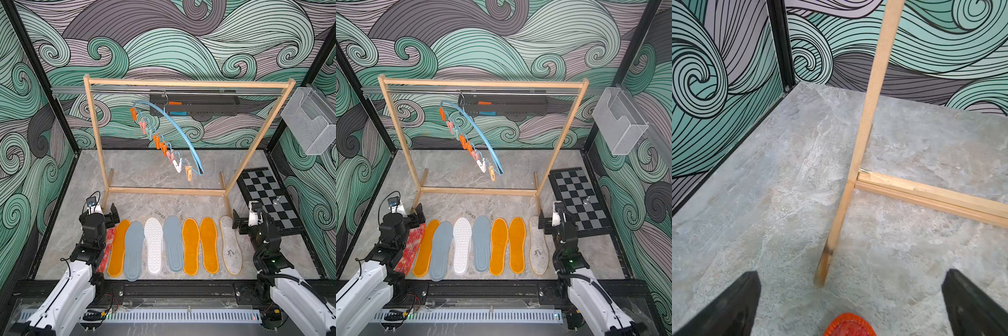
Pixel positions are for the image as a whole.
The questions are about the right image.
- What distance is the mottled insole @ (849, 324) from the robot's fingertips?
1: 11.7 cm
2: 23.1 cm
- 1
